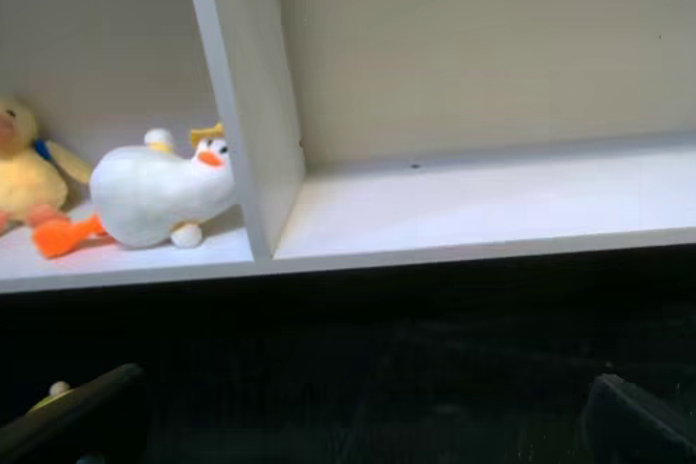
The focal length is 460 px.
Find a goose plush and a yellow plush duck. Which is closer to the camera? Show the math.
Goose plush: at (161, 192), depth ≈ 32.9 cm
Yellow plush duck: at (24, 190), depth ≈ 40.2 cm
Compare the depths: 32.9 < 40.2
Answer: goose plush
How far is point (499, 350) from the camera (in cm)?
33.7
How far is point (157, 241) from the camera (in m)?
0.348
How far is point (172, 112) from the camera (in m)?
0.443
